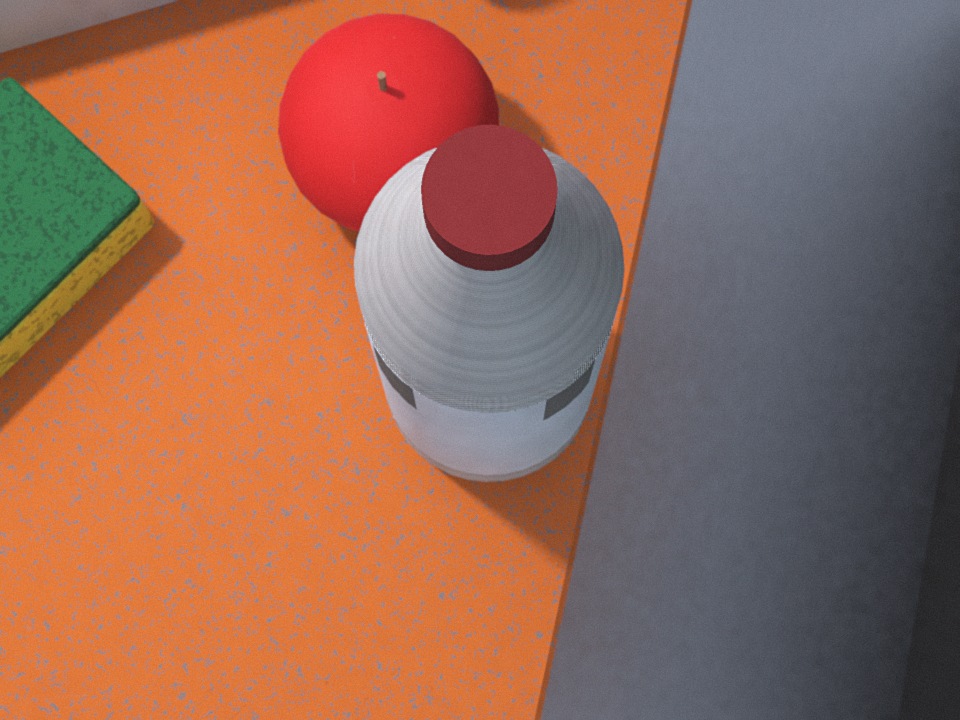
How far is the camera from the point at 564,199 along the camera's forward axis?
409 mm

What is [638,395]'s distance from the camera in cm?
150.5

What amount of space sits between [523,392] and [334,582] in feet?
0.51

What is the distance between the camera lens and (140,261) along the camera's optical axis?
1.898 ft

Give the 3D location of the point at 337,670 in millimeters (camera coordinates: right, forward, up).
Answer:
(-46, 548, -100)

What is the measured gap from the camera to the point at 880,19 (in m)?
1.58

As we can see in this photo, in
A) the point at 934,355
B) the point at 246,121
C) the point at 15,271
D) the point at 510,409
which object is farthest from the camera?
the point at 934,355

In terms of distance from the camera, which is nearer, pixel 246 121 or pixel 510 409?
pixel 510 409

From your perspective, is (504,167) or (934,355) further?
(934,355)

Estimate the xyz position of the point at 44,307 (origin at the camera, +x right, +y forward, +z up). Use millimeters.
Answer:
(-142, 555, 17)

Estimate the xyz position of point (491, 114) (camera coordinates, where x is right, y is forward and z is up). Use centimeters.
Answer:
(0.4, 54.0, 7.8)

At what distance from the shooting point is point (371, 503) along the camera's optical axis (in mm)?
560

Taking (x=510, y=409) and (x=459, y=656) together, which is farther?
(x=459, y=656)

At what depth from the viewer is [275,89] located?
59.2 centimetres

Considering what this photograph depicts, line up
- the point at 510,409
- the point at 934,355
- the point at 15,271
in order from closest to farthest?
the point at 510,409, the point at 15,271, the point at 934,355

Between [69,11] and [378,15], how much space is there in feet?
0.38

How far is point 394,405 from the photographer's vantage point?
20.22 inches

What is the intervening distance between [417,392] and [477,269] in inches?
2.82

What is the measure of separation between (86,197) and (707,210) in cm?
104.8

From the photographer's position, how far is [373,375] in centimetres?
56.9

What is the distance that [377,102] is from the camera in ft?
1.71

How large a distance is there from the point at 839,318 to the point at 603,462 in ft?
0.82

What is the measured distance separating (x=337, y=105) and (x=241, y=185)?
0.07m
